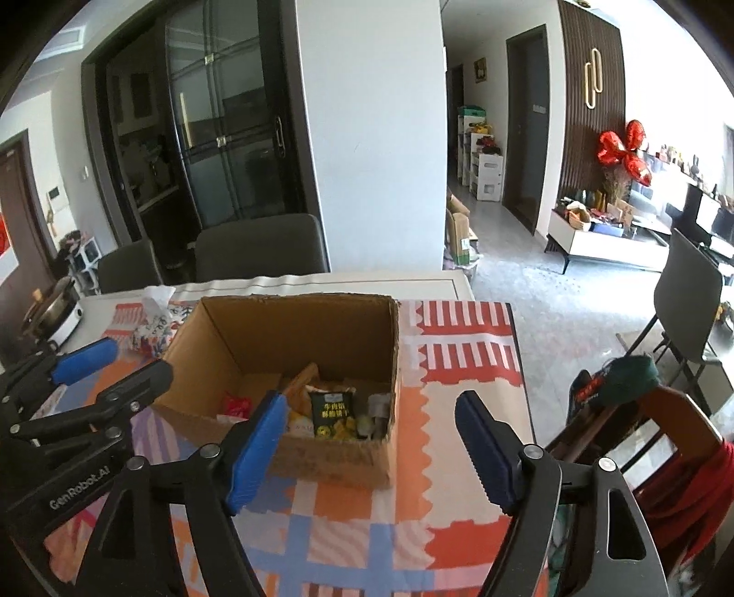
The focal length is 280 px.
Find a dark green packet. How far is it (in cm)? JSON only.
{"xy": [332, 413], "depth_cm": 29.5}
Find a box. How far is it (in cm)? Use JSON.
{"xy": [238, 345], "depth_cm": 33.6}
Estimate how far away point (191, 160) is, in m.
1.147
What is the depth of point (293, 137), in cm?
108.3
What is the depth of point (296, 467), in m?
0.227
